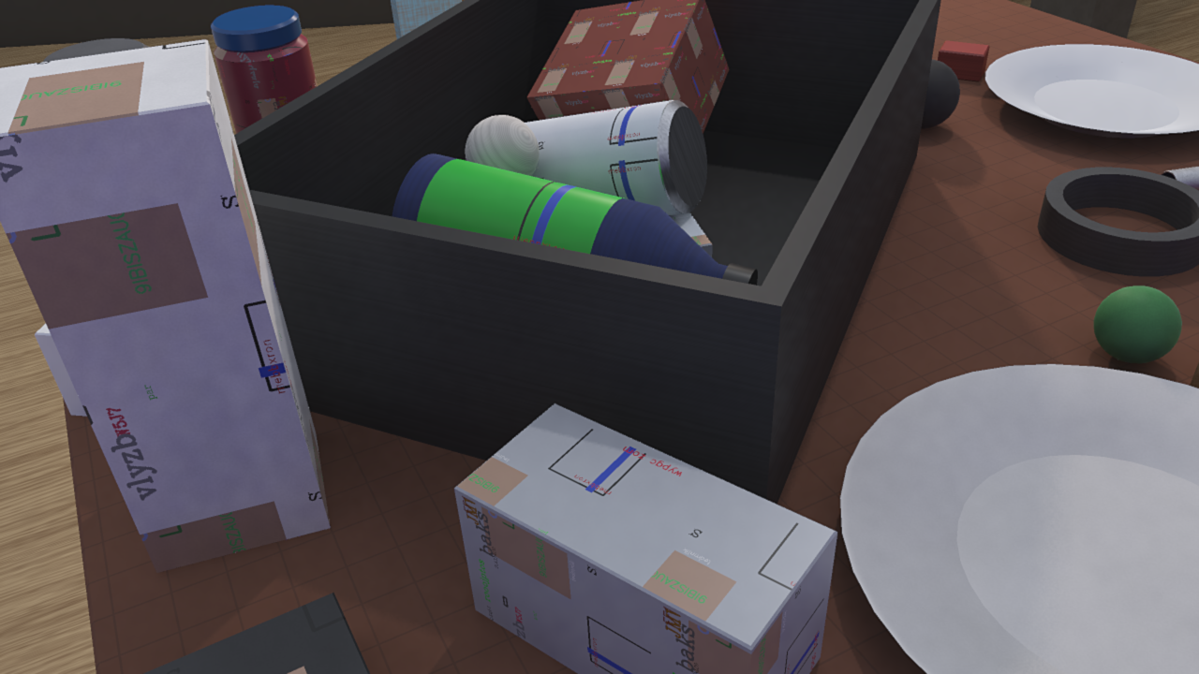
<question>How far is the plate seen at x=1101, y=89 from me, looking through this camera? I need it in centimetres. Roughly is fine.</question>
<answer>80 centimetres.</answer>
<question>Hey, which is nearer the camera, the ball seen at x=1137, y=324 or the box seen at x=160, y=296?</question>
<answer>The box.</answer>
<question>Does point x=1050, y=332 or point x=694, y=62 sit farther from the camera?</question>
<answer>Point x=694, y=62.</answer>
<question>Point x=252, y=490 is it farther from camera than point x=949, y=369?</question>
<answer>Nope.</answer>
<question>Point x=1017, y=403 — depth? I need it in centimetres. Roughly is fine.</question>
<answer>47 centimetres.</answer>
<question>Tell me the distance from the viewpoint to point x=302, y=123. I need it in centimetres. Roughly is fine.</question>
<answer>53 centimetres.</answer>
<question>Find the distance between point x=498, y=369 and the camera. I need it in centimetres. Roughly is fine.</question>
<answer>44 centimetres.</answer>
